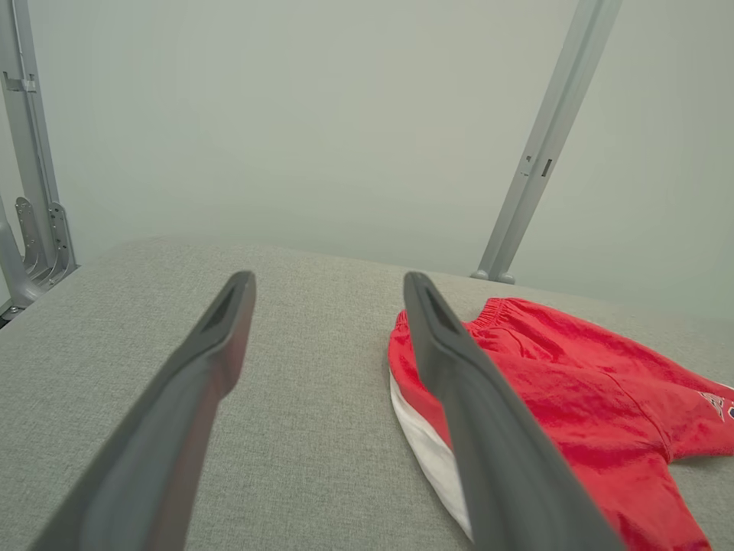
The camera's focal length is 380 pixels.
### How far off is the point at <556, 399> from whoever took this picture? Answer in a sentence.
The camera's distance to the point at <556, 399> comes out to 31.2 centimeters.

### Give the depth of the spot at pixel <388, 520> relative to the camera. Answer in a sentence.
The camera sees the spot at pixel <388, 520> at a depth of 23.9 centimeters.

### Under 170 centimeters from the camera, the spot at pixel <601, 205>? Yes or no?
Yes.

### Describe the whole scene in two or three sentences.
Two grey gripper fingers reach in from the bottom of the view over a flat, textured grey surface. A red garment with some white on it lies on the right side of the surface, partly behind the right finger. In the background are a pale, plain panel and upright metal frame posts.

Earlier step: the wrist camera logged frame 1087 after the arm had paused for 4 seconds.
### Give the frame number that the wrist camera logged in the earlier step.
Frame 1087.

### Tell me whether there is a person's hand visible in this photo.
No, there isn't.

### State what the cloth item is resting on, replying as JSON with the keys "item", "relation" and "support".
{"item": "red garment", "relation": "on", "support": "grey fabric-like surface"}

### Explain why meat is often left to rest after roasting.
Resting lets the juices settle back through the meat, so less is lost when it is cut.

